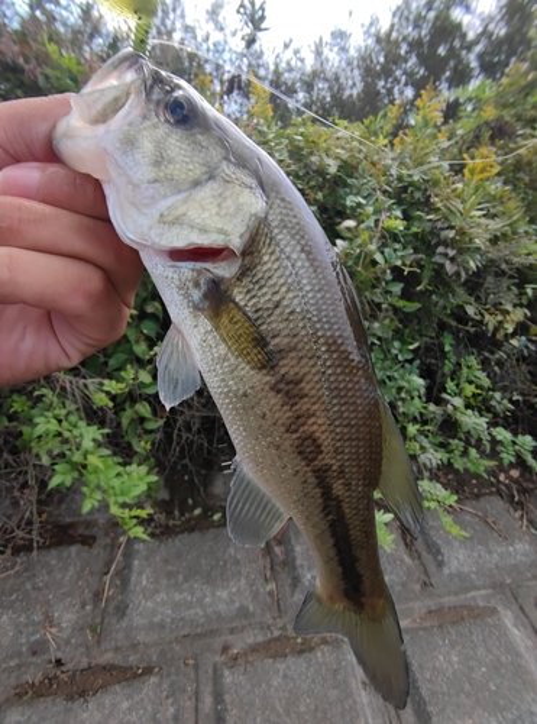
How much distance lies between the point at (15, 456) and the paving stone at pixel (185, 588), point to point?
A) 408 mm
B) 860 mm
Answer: A) 408 mm
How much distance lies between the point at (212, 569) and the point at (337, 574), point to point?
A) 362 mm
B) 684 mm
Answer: A) 362 mm
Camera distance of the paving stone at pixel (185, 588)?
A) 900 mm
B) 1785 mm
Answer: A) 900 mm
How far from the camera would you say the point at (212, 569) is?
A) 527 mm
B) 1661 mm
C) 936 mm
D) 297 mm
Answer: C) 936 mm
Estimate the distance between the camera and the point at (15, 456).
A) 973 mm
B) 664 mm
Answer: A) 973 mm
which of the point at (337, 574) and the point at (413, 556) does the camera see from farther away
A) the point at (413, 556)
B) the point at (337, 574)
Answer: A) the point at (413, 556)
